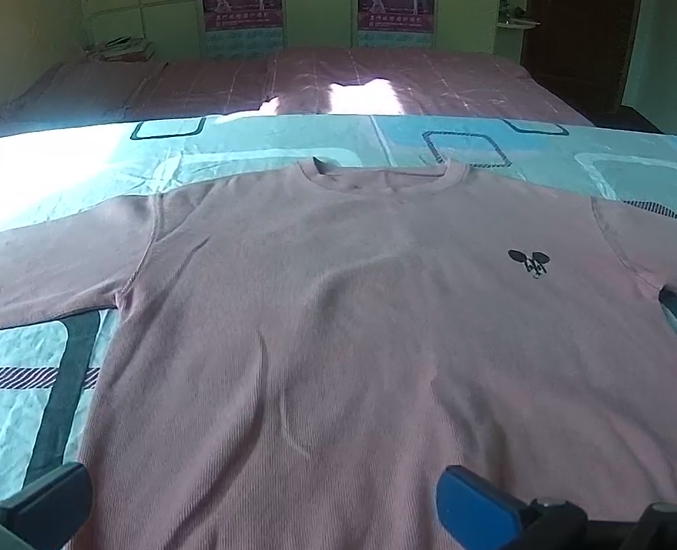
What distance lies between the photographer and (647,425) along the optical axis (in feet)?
1.138

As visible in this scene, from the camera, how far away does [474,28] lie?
8.378ft

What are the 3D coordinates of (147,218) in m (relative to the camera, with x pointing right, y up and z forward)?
(-0.201, 0.063, 0.537)

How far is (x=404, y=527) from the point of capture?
0.281 m

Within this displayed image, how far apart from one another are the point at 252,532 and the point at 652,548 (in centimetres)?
25.0

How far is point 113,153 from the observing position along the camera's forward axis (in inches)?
26.91

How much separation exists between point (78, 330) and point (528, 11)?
331.5cm

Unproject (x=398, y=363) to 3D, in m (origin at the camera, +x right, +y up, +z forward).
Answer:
(0.045, -0.065, 0.392)

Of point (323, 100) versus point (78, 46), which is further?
point (78, 46)

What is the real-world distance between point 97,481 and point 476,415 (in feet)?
0.845

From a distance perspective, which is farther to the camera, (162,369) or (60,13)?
(60,13)

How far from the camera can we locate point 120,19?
2.354 metres

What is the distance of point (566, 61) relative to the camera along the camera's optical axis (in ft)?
10.188

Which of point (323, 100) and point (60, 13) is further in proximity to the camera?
point (60, 13)

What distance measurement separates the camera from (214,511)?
28.7 cm

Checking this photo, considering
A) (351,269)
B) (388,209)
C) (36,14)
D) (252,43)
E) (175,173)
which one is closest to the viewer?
(351,269)

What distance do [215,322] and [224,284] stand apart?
0.051 metres

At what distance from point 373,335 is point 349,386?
0.057 meters

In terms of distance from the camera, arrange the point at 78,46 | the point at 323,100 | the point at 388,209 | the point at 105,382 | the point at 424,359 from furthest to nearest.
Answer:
the point at 78,46, the point at 323,100, the point at 388,209, the point at 424,359, the point at 105,382

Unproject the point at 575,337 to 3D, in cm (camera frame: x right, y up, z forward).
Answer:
(20.5, -4.7, 42.4)

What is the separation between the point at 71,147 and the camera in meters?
0.706

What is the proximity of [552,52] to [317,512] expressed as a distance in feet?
11.527

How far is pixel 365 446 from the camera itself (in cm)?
33.3
